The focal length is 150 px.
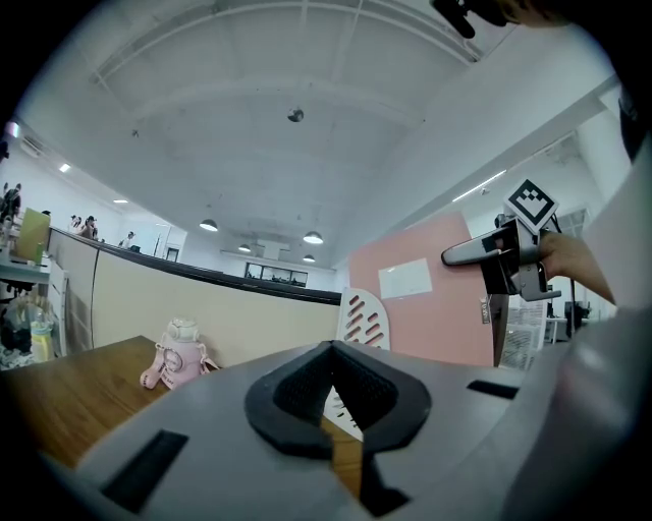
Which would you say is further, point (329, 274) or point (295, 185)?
point (329, 274)

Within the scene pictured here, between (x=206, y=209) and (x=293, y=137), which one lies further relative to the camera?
(x=206, y=209)

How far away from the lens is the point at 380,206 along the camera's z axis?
2764 millimetres

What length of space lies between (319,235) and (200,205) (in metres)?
4.072

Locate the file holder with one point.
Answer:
(366, 320)

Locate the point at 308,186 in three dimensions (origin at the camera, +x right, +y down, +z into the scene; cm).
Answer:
(-48.1, -183.3, 345.6)

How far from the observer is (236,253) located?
19.819ft

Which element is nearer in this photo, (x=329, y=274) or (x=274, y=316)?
(x=274, y=316)

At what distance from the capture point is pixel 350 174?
296.3 cm

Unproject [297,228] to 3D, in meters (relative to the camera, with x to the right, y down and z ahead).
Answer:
(-1.091, -1.240, 5.419)

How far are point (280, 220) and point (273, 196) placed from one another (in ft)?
3.877

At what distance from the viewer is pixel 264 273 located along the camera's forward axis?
6.217 meters

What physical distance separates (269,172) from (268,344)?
3703 millimetres

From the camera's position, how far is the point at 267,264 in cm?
626.4

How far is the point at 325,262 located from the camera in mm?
6713

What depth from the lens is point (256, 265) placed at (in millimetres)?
6223

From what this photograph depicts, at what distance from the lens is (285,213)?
455.3cm

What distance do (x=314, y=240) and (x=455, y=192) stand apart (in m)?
3.072
